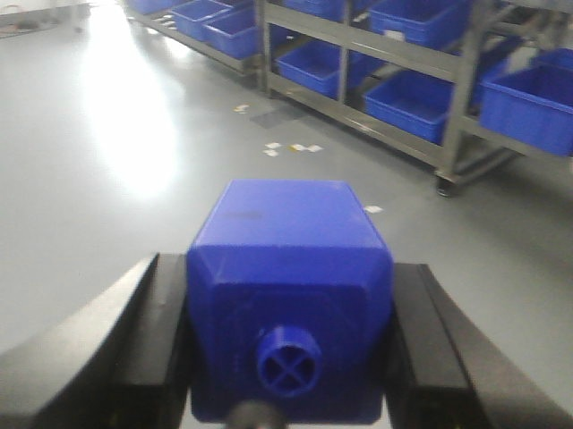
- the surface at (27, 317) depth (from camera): 141cm
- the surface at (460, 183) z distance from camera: 192cm
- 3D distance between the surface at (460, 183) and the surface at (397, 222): 38cm
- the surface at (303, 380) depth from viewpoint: 9cm
